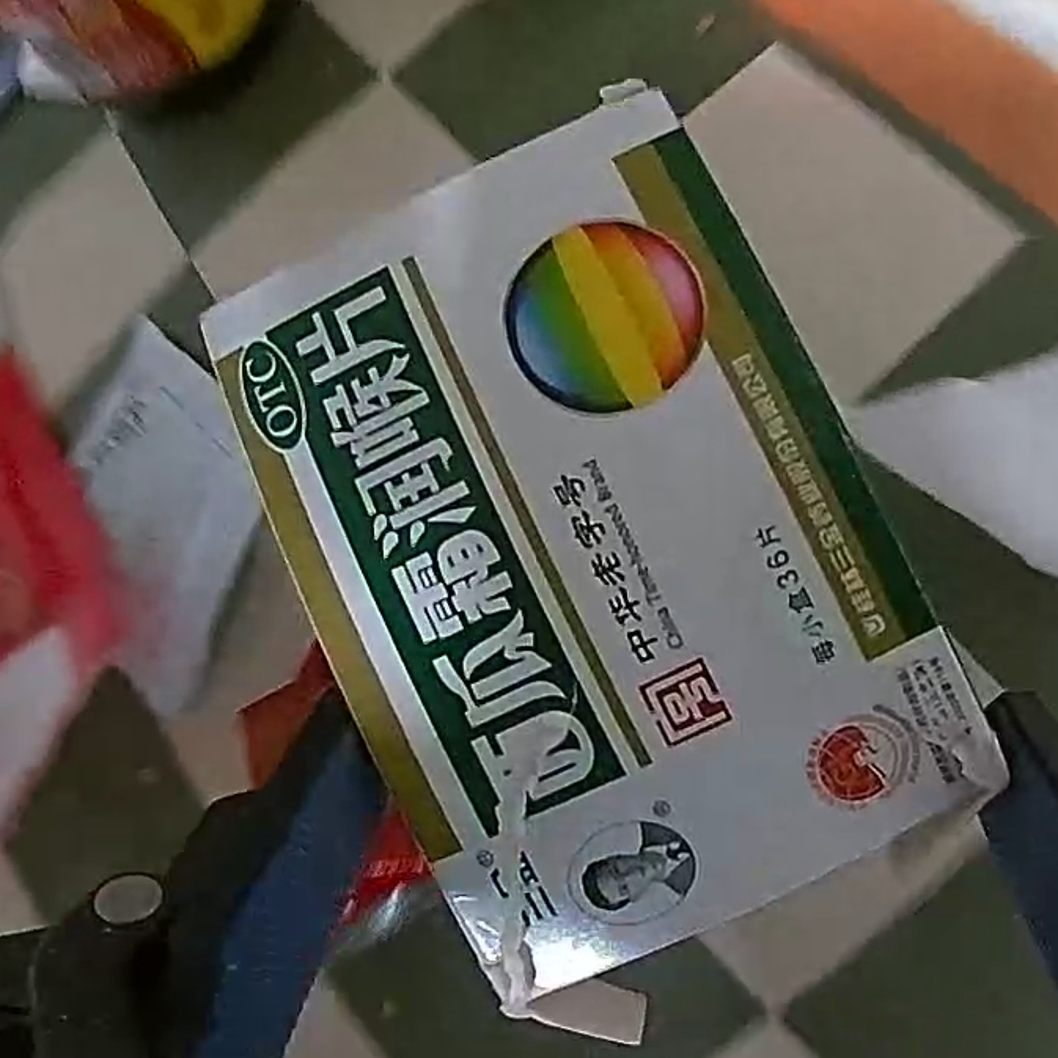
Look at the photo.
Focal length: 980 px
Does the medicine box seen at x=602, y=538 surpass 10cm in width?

no

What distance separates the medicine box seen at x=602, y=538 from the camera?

about 11.2cm

